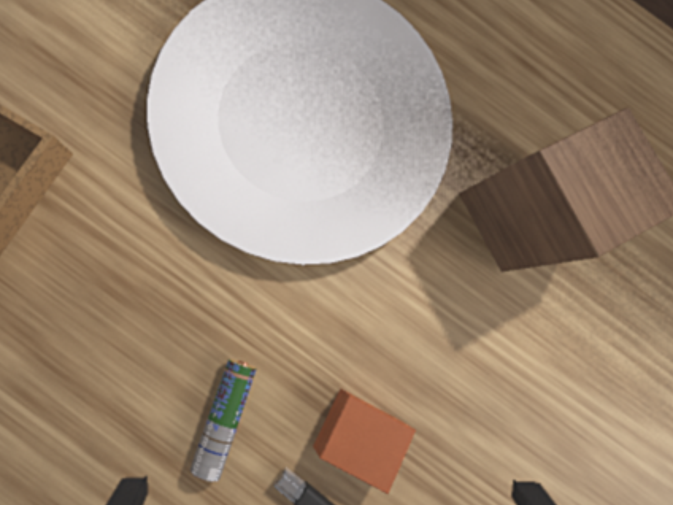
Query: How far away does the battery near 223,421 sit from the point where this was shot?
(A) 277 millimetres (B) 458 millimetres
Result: A
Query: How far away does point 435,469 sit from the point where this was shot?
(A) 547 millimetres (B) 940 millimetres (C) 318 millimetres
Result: C
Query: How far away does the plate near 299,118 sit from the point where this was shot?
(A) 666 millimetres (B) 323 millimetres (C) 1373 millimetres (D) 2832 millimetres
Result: B
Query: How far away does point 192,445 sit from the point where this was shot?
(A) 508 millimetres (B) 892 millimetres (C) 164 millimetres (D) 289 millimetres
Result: D
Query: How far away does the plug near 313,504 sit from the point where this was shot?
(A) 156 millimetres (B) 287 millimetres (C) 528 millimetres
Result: B
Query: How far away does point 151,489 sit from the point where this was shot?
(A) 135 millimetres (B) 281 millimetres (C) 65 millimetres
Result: B
